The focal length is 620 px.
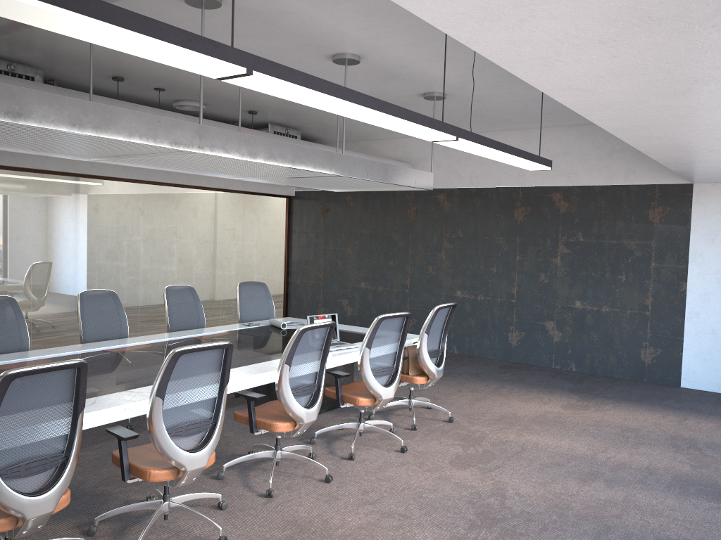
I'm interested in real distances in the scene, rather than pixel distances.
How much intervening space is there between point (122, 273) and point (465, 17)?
7.61m

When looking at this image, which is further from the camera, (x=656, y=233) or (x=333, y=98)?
(x=656, y=233)

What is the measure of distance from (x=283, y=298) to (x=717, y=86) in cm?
919

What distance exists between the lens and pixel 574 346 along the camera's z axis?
857 cm

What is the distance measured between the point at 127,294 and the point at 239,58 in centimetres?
691

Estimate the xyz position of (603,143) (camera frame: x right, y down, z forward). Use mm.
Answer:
(3219, -1686, 8285)

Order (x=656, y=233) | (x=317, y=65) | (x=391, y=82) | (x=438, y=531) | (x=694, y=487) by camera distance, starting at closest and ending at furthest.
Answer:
(x=438, y=531) → (x=694, y=487) → (x=317, y=65) → (x=391, y=82) → (x=656, y=233)

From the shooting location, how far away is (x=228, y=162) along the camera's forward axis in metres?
5.03

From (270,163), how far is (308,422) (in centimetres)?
199

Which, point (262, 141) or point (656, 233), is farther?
point (656, 233)

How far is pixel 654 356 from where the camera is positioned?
7988mm

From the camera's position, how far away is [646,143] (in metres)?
4.79

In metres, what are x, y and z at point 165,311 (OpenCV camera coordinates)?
(-2.01, 0.43, 6.44)

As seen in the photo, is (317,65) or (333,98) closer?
(333,98)

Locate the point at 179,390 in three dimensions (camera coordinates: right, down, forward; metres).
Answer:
(-0.99, 0.66, 3.42)

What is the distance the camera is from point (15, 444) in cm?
282

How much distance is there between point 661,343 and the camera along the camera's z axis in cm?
794

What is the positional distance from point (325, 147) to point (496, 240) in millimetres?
2913

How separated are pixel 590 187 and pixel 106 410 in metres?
6.93

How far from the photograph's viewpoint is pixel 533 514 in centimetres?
404

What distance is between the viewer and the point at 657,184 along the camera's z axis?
7.92 metres

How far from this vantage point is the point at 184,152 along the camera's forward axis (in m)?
4.38

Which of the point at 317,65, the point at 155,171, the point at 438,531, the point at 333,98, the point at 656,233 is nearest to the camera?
the point at 333,98
